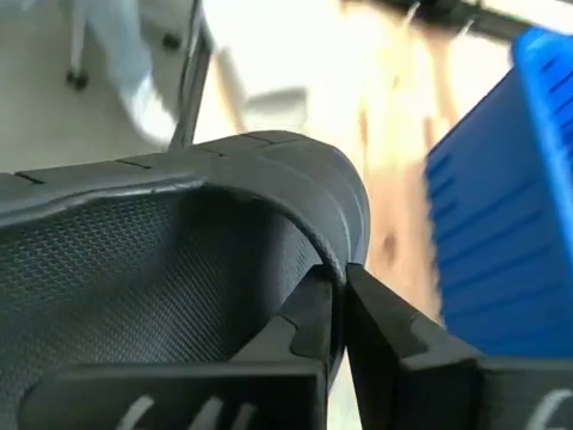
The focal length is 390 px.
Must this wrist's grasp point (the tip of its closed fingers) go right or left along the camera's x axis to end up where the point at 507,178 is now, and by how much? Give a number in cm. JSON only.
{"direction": "right", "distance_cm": 19.5}

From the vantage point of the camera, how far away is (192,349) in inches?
4.93

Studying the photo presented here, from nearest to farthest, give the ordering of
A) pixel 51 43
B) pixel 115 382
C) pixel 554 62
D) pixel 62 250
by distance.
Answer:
pixel 115 382 → pixel 62 250 → pixel 554 62 → pixel 51 43

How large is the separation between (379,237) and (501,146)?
6.60 inches

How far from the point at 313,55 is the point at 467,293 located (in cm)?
38.8

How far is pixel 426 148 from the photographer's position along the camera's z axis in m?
0.545

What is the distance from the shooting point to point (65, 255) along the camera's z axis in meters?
0.098

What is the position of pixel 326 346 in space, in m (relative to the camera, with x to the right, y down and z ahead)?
(0.007, 0.022, 0.064)

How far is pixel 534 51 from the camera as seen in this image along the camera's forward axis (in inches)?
14.72

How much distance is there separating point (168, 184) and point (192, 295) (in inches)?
1.68

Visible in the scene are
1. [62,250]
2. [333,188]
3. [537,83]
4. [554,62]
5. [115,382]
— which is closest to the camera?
[115,382]

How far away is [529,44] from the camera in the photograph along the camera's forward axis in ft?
1.190

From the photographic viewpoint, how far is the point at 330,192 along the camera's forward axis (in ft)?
0.379

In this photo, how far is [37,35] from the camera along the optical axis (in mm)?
1454

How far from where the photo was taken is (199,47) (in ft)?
1.713

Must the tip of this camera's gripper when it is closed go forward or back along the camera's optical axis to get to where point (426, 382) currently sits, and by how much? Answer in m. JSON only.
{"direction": "back", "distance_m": 0.060}

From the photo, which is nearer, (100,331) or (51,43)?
(100,331)

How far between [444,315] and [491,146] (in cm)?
19.6

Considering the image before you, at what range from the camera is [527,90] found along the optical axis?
13.31 inches

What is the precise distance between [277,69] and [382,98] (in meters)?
0.182

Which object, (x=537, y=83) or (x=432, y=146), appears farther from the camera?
(x=432, y=146)

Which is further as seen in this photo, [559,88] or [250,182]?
[559,88]

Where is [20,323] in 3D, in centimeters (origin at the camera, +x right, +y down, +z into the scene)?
(-6.5, 2.6, 9.7)

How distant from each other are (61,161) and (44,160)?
48 mm

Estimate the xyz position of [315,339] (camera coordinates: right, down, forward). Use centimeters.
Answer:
(0.5, 2.1, 6.5)

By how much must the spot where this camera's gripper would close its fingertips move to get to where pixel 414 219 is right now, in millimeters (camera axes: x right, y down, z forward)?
(149, -13, 383)

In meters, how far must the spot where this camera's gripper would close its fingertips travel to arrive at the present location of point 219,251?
0.041
